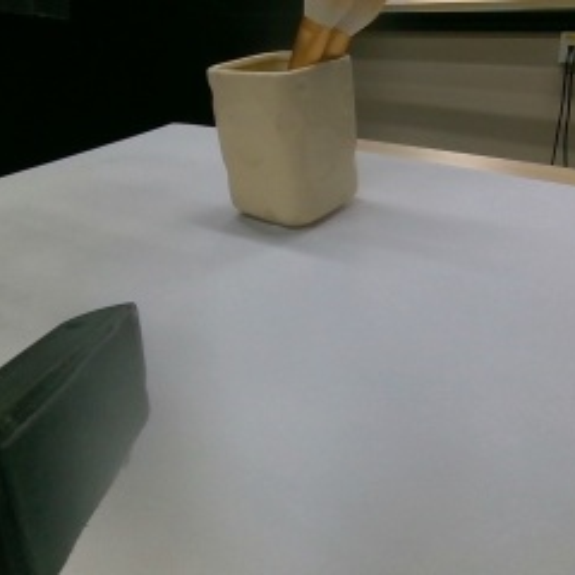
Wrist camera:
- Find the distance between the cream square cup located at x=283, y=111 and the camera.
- 33.0 cm
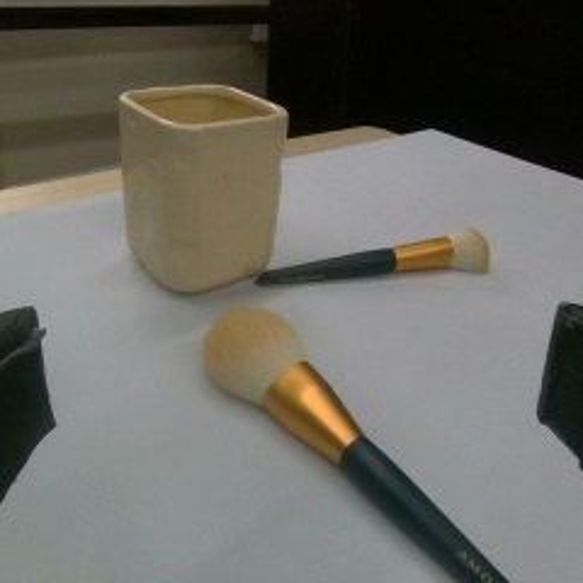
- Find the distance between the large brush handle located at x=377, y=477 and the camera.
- 20.8 cm
